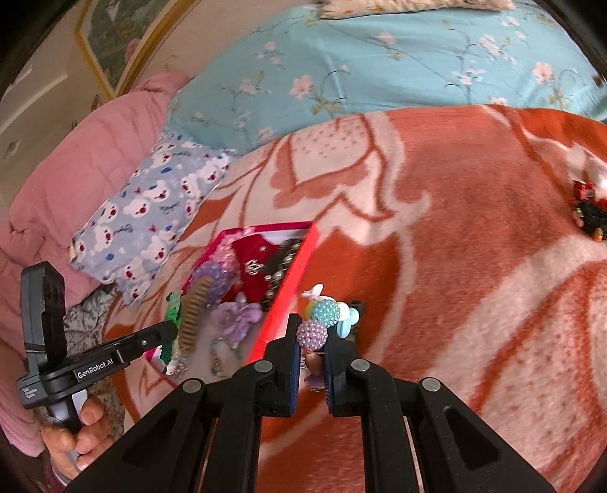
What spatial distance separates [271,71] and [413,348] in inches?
23.64

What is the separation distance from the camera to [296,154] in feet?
1.676

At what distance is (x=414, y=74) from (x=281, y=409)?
0.547 meters

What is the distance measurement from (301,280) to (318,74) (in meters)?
0.444

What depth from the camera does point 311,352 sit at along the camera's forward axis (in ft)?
0.321

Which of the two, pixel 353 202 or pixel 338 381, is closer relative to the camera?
pixel 338 381

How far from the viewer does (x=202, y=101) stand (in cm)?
53.6

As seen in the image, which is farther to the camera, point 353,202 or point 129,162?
point 129,162

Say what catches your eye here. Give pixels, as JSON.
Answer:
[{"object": "bead bracelet", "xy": [322, 314]}]

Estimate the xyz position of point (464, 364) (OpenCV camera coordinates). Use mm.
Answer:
(124, 83, 141)

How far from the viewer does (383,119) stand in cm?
38.0

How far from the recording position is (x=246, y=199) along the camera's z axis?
52.9 centimetres

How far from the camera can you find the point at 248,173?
58.3 cm

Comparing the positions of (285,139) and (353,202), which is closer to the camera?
(353,202)

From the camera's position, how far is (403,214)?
1.028 feet

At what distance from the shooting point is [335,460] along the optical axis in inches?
5.18

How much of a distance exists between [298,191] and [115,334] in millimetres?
593

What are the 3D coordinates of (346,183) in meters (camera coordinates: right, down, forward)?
(0.069, -0.137, 0.399)
